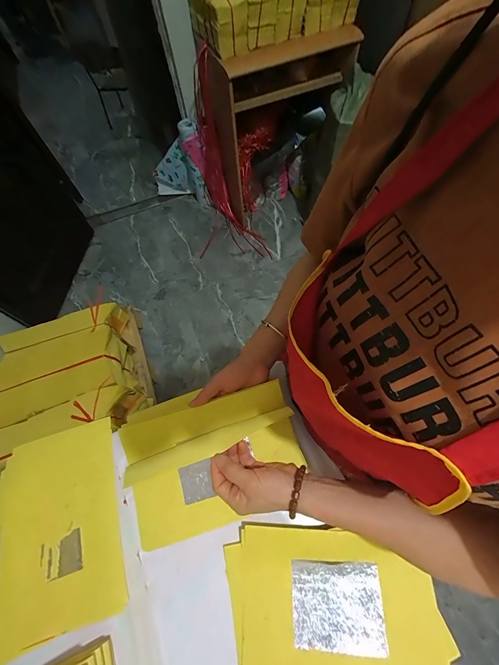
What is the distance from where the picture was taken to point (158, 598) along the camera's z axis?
14.23 inches

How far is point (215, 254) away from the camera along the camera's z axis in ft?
5.891

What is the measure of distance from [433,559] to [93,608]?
40.3 centimetres

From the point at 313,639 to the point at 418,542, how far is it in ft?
0.632

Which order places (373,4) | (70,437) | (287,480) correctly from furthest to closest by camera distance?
1. (373,4)
2. (70,437)
3. (287,480)

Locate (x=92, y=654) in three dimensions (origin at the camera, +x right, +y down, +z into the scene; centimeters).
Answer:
(-17.6, 36.1, 31.2)

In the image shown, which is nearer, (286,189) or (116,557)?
(116,557)

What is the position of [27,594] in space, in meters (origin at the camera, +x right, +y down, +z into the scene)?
(-0.285, 0.336, 0.357)

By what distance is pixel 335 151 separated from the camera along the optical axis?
1363mm

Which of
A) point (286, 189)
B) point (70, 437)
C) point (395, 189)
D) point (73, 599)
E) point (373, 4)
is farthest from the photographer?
point (286, 189)

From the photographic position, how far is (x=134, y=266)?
176.1 cm

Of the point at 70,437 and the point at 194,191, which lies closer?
the point at 70,437

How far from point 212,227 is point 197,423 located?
5.685 feet

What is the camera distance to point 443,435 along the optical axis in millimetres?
172

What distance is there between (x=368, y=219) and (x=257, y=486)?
0.290 meters

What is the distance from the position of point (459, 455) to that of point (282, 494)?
0.656ft

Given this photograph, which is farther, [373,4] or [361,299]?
[373,4]

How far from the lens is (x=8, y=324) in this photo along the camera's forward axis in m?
1.381

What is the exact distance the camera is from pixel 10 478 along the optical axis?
41.6cm

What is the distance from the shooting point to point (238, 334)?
1536 mm

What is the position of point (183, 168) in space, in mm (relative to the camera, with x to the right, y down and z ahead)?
(-446, -1109, 1885)

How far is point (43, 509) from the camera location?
1.311ft
